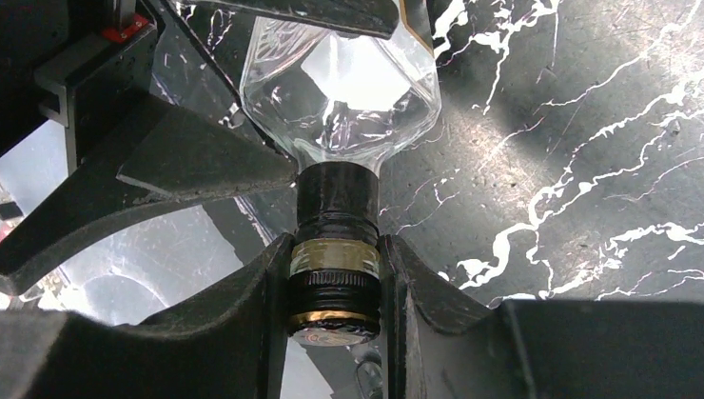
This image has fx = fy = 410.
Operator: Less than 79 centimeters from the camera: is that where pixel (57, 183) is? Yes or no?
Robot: yes
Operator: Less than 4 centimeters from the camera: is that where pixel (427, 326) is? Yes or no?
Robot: no
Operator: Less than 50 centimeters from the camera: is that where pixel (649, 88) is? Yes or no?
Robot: yes
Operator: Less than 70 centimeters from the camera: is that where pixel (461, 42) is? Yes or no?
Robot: yes
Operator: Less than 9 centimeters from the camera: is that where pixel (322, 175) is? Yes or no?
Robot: no
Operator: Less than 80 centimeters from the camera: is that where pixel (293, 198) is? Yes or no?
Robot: yes
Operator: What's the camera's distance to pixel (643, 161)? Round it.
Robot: 24 centimeters
